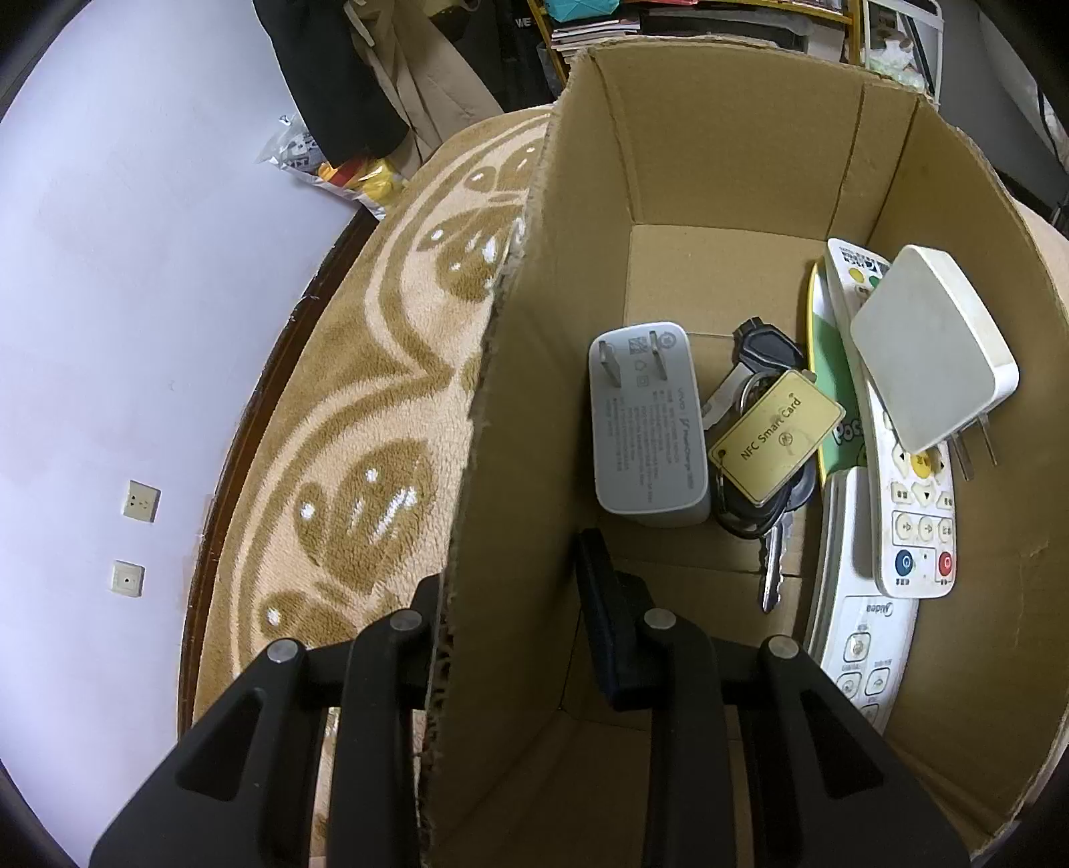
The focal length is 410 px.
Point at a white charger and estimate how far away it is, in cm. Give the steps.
Position in the image: (651, 468)
Opposite edges: (592, 430), (701, 421)
Span in pixels = sqrt((701 - 592)**2 + (430 - 421)**2) = 109 px
Physical span ~ 2.9 cm
Distance from the camera = focal length * physical span / span in pixels = 410 * 2.9 / 109 = 10.9 cm
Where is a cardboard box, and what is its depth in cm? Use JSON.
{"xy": [681, 197], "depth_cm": 16.7}
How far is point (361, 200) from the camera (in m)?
0.863
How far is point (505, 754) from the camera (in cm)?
8.5
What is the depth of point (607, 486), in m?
0.103
